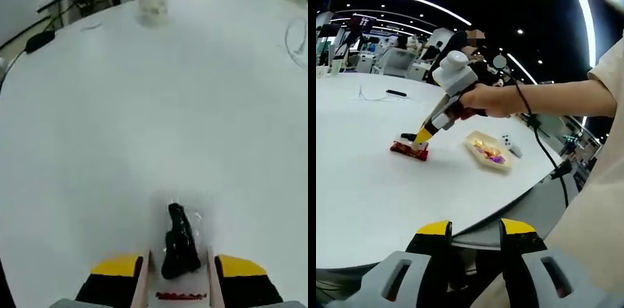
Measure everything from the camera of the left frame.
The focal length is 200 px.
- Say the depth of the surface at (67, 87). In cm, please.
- approx. 30.4 centimetres
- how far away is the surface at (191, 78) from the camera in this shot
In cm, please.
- approx. 26.8 centimetres
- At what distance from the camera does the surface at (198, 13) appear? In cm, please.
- approx. 39.4 centimetres
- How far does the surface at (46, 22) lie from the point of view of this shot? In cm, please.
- approx. 287.5 centimetres
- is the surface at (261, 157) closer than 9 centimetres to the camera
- no
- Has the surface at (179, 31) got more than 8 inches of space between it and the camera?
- yes
